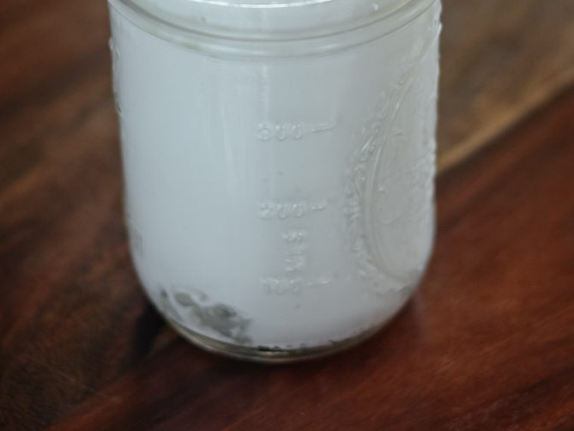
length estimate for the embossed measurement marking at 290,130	20 millimetres
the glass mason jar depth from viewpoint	467 millimetres
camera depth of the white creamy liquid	469 millimetres
